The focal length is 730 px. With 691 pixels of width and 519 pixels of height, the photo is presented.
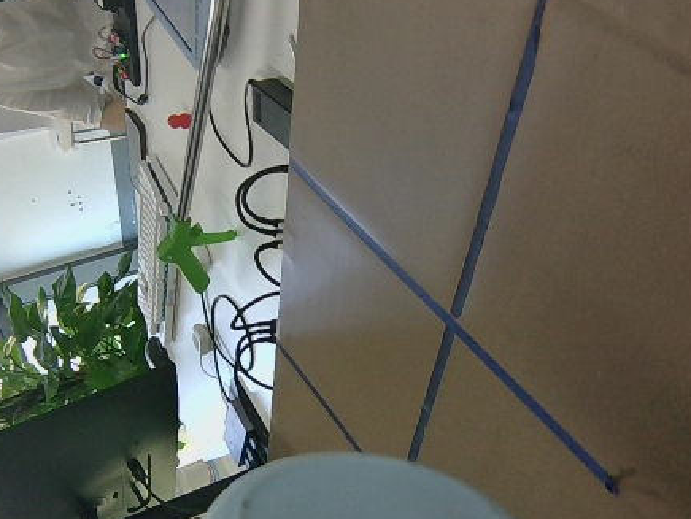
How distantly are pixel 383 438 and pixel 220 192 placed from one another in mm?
494

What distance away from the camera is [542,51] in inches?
16.29

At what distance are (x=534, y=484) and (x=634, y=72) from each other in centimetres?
29.1

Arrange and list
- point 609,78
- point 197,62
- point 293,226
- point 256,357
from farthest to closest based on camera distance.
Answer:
point 256,357 → point 197,62 → point 293,226 → point 609,78

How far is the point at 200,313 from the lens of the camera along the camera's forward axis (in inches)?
51.26

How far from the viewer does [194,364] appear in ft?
4.671

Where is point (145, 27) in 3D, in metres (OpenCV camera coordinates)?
(-0.301, -0.349, 1.109)

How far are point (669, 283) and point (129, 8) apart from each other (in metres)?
0.985

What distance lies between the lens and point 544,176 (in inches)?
17.19

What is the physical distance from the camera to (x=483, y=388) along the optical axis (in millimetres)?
539

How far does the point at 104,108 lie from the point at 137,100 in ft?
1.454

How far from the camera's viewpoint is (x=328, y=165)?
636mm

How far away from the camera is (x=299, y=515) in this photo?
0.122 m

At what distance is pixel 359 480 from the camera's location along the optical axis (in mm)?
132

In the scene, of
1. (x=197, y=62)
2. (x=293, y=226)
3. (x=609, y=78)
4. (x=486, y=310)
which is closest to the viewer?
(x=609, y=78)

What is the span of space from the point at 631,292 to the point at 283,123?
46.2cm

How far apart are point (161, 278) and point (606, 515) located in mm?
1030

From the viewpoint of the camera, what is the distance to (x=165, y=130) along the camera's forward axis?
3.842 feet

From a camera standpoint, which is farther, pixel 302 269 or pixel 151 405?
pixel 151 405

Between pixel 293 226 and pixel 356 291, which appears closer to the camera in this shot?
pixel 356 291

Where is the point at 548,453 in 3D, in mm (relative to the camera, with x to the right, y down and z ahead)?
(136, 131, 498)

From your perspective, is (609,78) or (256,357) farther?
(256,357)

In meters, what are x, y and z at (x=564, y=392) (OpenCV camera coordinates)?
(0.138, 0.085, 0.471)
